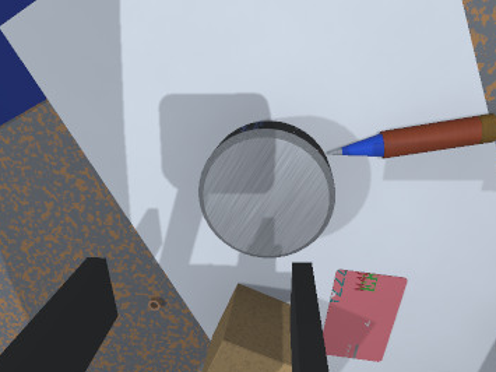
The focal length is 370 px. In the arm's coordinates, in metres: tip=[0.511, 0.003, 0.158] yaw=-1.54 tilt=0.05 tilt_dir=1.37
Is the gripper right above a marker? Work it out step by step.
Marker: at (426, 137)
Going straight down, the gripper lands at: (243, 183)
Gap right in the picture ≈ 0.107 m
Gap up in the picture ≈ 0.026 m
Picture right, in the arm's axes = (cos(yaw), sin(yaw)) = (cos(-1.54), sin(-1.54)) = (0.031, -1.000)
Picture up, in the arm's axes = (-sin(yaw), cos(yaw)) = (1.000, 0.031)
Move = gap right * picture right + gap up * picture up = 0.107 * (0.031, -1.000) + 0.026 * (1.000, 0.031) = (0.029, -0.106) m
New position = tip + move = (0.511, 0.003) + (0.029, -0.106) = (0.540, -0.103) m
Distance to move = sqrt(0.029^2 + (-0.106)^2) = 0.110 m
Lined up (within 0.02 m)? 0.110 >= 0.02, so no
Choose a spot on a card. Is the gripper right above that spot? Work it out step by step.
Card: at (362, 313)
Going straight down, the gripper lands at: (243, 183)
Gap right in the picture ≈ 0.089 m
Gap up in the picture ≈ -0.118 m
Picture right, in the arm's axes = (cos(yaw), sin(yaw)) = (cos(-1.54), sin(-1.54)) = (0.031, -1.000)
Picture up, in the arm's axes = (-sin(yaw), cos(yaw)) = (1.000, 0.031)
Move = gap right * picture right + gap up * picture up = 0.089 * (0.031, -1.000) + (-0.118) * (1.000, 0.031) = (-0.115, -0.093) m
New position = tip + move = (0.511, 0.003) + (-0.115, -0.093) = (0.396, -0.090) m
Distance to move = sqrt((-0.115)^2 + (-0.093)^2) = 0.148 m
Lined up (within 0.02 m)? 0.148 >= 0.02, so no
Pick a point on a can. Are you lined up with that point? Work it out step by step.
Can: at (267, 189)
Going straight down, the gripper lands at: (243, 183)
Gap right in the picture ≈ 0.014 m
Gap up in the picture ≈ -0.002 m
Picture right, in the arm's axes = (cos(yaw), sin(yaw)) = (cos(-1.54), sin(-1.54)) = (0.031, -1.000)
Picture up, in the arm's axes = (-sin(yaw), cos(yaw)) = (1.000, 0.031)
Move = gap right * picture right + gap up * picture up = 0.014 * (0.031, -1.000) + (-0.002) * (1.000, 0.031) = (-0.002, -0.014) m
New position = tip + move = (0.511, 0.003) + (-0.002, -0.014) = (0.509, -0.011) m
Distance to move = sqrt((-0.002)^2 + (-0.014)^2) = 0.014 m
Lined up (within 0.02 m)? 0.014 < 0.02, so yes
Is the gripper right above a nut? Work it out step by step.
Nut: at (155, 306)
Going straight down, the gripper lands at: (243, 183)
Gap right in the picture ≈ -0.081 m
Gap up in the picture ≈ -0.122 m
Picture right, in the arm's axes = (cos(yaw), sin(yaw)) = (cos(-1.54), sin(-1.54)) = (0.031, -1.000)
Picture up, in the arm's axes = (-sin(yaw), cos(yaw)) = (1.000, 0.031)
Move = gap right * picture right + gap up * picture up = -0.081 * (0.031, -1.000) + (-0.122) * (1.000, 0.031) = (-0.125, 0.077) m
New position = tip + move = (0.511, 0.003) + (-0.125, 0.077) = (0.386, 0.080) m
Distance to move = sqrt((-0.125)^2 + 0.077^2) = 0.147 m
Lined up (within 0.02 m)? 0.147 >= 0.02, so no
